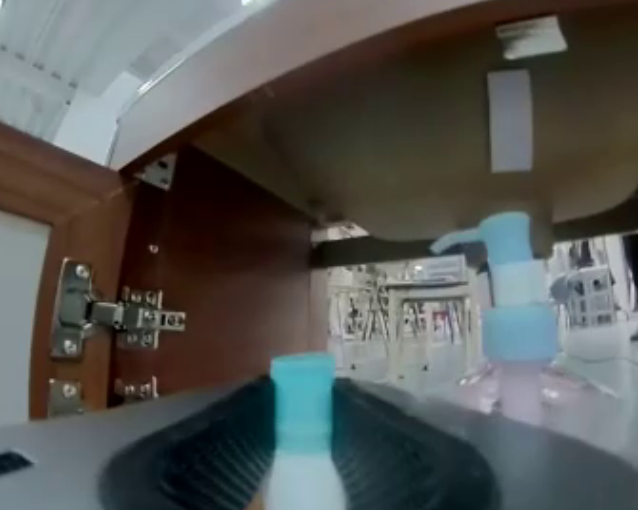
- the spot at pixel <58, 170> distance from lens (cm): 14.0
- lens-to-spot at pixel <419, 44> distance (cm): 8.9
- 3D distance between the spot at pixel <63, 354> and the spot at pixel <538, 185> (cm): 32.1
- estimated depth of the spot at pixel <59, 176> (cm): 14.1
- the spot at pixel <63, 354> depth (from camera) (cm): 13.5
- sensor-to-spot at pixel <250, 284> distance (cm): 33.0
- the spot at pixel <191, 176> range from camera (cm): 26.4
